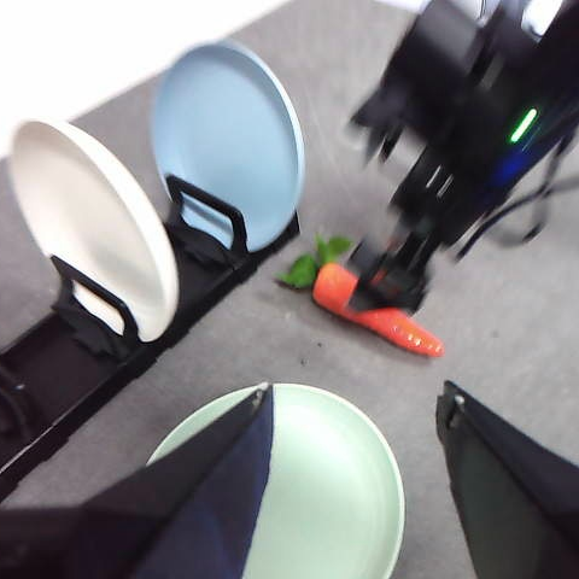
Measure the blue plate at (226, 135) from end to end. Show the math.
True span ≈ 18.0 cm
Opposite edges: (164, 77), (299, 193)
Span in pixels = √((299 - 164)² + (193 - 77)²) = 178 px
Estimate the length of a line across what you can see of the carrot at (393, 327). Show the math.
True span ≈ 13.6 cm
Opposite edges: (317, 277), (437, 356)
Span in pixels = √((437 - 317)² + (356 - 277)²) = 144 px
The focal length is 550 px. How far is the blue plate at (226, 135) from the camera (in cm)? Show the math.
Depth = focal length · true span / span in pixels = 550 · 18.0 / 178 = 55.6 cm
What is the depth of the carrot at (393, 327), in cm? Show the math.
Depth = focal length · true span / span in pixels = 550 · 13.6 / 144 = 51.9 cm
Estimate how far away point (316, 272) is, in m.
0.553
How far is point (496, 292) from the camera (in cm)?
55.7
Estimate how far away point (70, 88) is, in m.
0.754
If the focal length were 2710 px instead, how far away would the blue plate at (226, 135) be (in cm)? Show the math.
Depth = focal length · true span / span in pixels = 2710 · 18.0 / 178 = 274.0 cm
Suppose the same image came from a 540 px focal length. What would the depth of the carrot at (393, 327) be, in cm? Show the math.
Depth = focal length · true span / span in pixels = 540 · 13.6 / 144 = 51.0 cm
